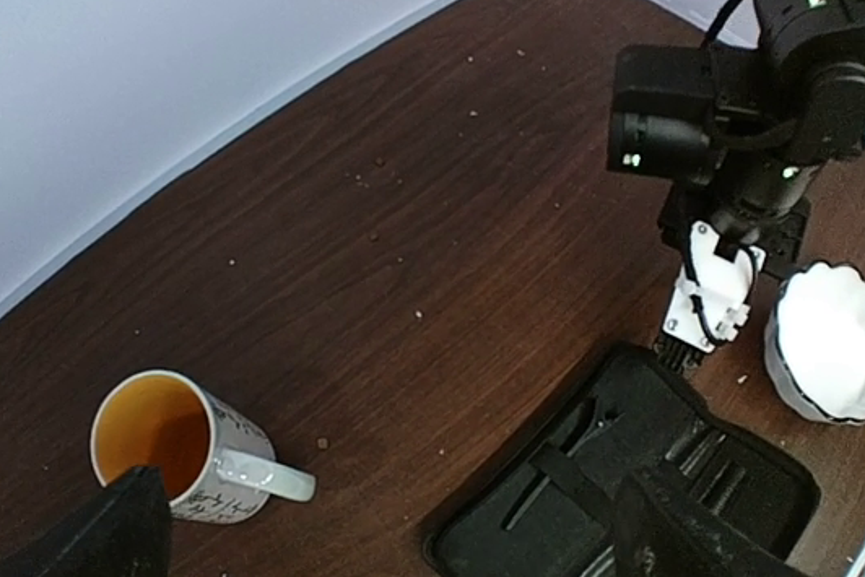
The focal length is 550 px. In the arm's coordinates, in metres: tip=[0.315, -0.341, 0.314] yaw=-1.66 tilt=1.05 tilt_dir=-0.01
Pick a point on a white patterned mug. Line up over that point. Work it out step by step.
White patterned mug: at (156, 418)
Where the gripper would land: (448, 548)
Error right in the image ~ -0.191 m
Error up in the image ~ 0.074 m
Image right, in the arm's axes = (cos(yaw), sin(yaw)) = (cos(-1.66), sin(-1.66)) = (-0.089, -0.996)
Image up, in the arm's axes = (-sin(yaw), cos(yaw)) = (0.996, -0.089)
Move = error right * image right + error up * image up = -0.191 * (-0.089, -0.996) + 0.074 * (0.996, -0.089) = (0.091, 0.184) m
New position = tip + move = (0.315, -0.341) + (0.091, 0.184) = (0.406, -0.157) m
Length of the move = sqrt(0.091**2 + 0.184**2) = 0.205 m
Lined up to begin with (within 0.02 m)? 0.205 >= 0.02, so no
